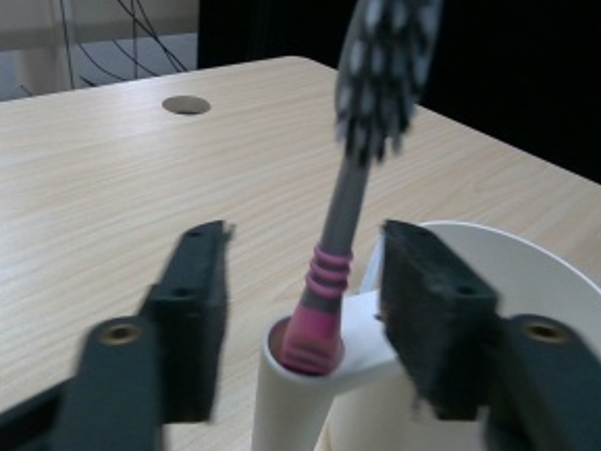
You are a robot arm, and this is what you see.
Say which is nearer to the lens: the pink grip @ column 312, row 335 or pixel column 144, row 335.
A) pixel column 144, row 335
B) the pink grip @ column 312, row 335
A) pixel column 144, row 335

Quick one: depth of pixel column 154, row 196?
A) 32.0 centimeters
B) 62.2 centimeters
A) 32.0 centimeters

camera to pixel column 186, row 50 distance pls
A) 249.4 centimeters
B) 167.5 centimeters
B) 167.5 centimeters

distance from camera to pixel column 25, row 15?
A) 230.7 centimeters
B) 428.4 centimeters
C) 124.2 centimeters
C) 124.2 centimeters

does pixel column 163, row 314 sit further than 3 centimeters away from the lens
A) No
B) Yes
B) Yes

